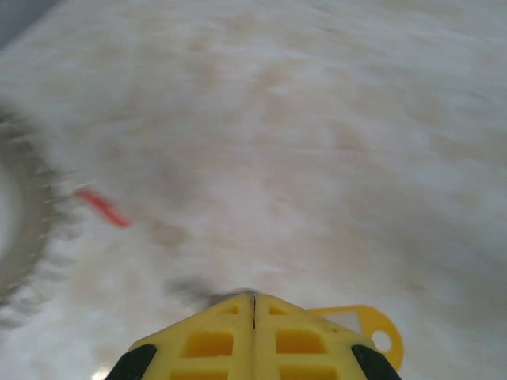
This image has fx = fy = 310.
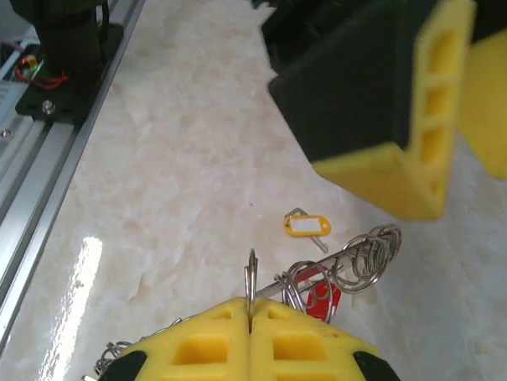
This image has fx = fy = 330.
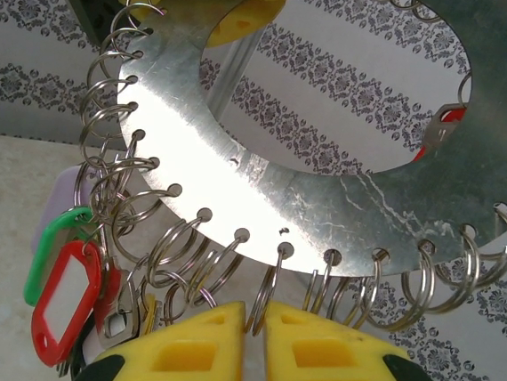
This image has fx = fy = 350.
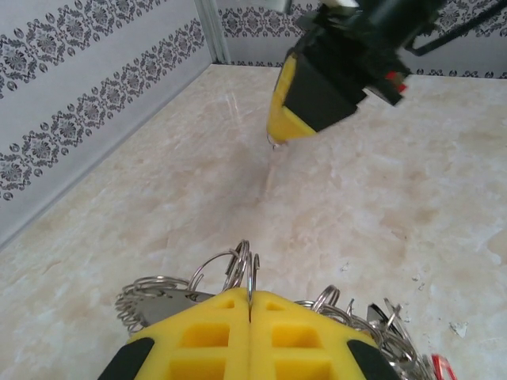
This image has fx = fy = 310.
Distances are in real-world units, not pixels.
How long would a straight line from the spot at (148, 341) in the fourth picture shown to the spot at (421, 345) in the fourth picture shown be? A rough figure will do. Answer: 30 centimeters
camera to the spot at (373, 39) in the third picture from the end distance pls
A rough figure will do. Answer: 8 centimeters
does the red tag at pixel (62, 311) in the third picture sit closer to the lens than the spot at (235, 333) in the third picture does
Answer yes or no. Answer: no
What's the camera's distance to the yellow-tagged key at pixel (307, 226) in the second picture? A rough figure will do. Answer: 32 centimeters
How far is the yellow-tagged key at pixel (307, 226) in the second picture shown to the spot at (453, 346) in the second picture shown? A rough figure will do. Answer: 16 centimeters
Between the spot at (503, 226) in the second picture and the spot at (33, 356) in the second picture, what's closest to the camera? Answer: the spot at (33, 356) in the second picture
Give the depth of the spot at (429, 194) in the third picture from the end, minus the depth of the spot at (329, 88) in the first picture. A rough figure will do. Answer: -25 centimeters
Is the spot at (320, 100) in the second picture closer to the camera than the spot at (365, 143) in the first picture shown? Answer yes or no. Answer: yes
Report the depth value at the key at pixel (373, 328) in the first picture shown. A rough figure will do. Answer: 23 centimeters
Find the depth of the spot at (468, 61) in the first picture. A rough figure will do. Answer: 32 centimeters
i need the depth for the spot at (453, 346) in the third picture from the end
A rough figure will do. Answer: 28 centimeters
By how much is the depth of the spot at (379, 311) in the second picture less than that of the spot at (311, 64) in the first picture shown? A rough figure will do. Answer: 8 centimeters
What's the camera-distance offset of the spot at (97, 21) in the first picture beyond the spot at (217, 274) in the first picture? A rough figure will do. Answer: 24 centimeters
